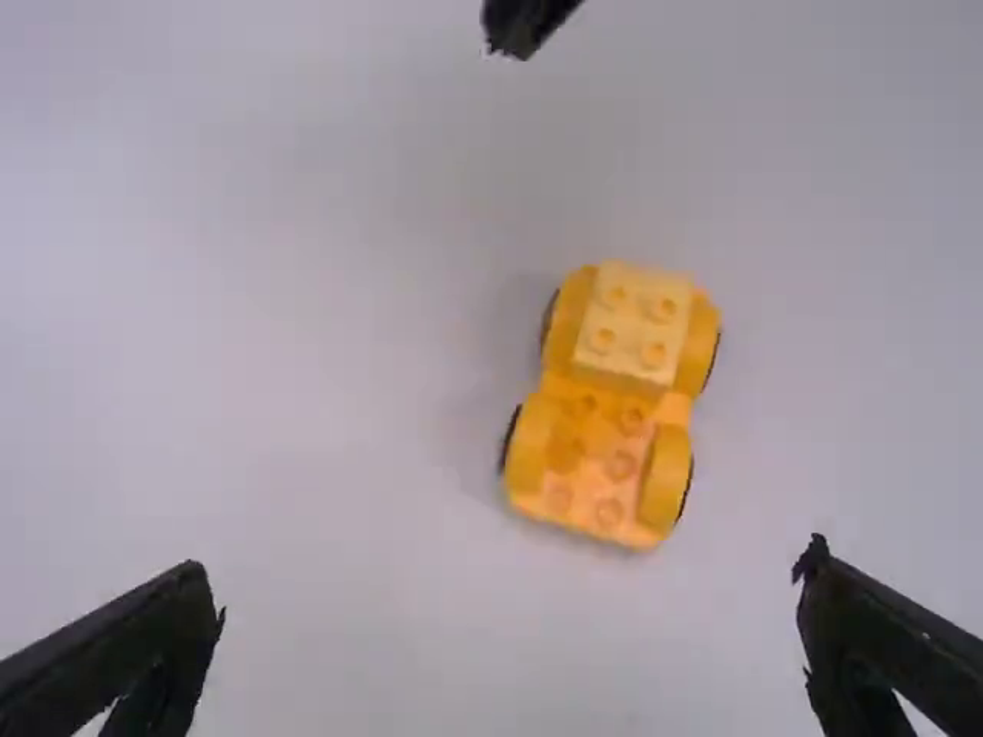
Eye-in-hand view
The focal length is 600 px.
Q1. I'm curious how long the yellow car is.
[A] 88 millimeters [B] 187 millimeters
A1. A

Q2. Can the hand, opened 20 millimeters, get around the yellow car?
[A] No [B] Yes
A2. A

